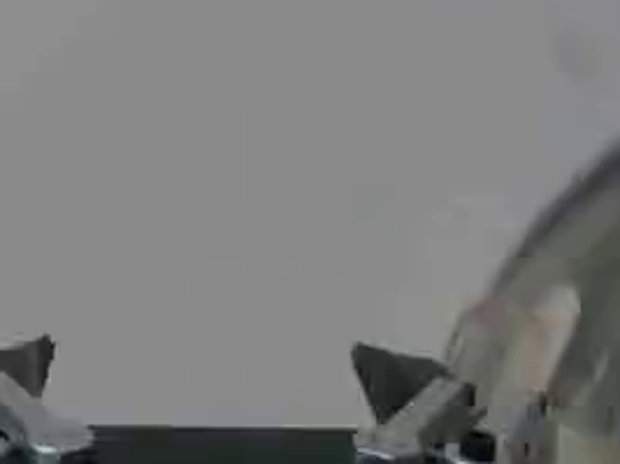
[request] Distance of the surface at 198,462 from the lens in cm?
[reply] 13.3
[request] Distance of the surface at 284,61 from the lens in cm?
[reply] 67.0
[request] Distance of the surface at 409,344 from the lens in cm?
[reply] 65.6
[request] Distance of the surface at 347,1 from the lens in cm?
[reply] 69.1
[request] Distance of the surface at 470,19 from the lens in cm?
[reply] 71.0
[request] Distance of the surface at 523,203 from the lens in cm?
[reply] 69.1
